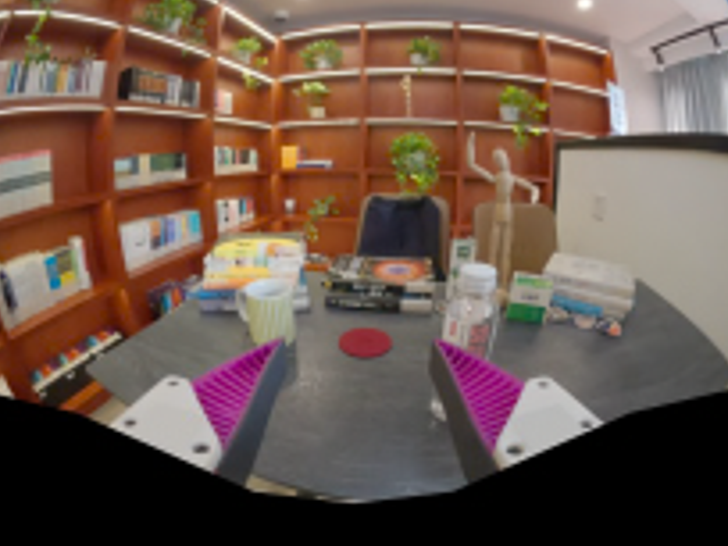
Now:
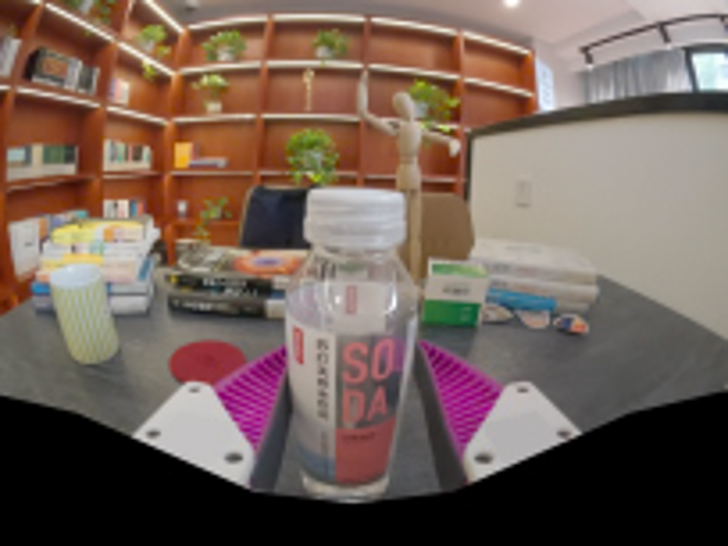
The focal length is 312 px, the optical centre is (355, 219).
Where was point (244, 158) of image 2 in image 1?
[350, 160]
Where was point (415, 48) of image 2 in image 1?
[503, 51]
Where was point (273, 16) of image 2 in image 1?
[365, 24]
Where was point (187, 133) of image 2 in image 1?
[292, 137]
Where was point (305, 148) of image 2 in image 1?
[408, 151]
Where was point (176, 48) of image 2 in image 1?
[272, 57]
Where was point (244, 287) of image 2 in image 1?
[383, 290]
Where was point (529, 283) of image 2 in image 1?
[584, 294]
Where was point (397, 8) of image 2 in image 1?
[482, 13]
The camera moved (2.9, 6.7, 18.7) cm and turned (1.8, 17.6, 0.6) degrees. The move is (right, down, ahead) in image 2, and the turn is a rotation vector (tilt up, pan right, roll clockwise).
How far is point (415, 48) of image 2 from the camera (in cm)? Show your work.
Same point in image 1: (503, 51)
Lens distortion: too large to triangulate
Estimated depth ≈ 235.5 cm
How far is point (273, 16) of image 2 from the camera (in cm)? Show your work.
Same point in image 1: (365, 24)
Lens distortion: too large to triangulate
Estimated depth ≈ 204.9 cm
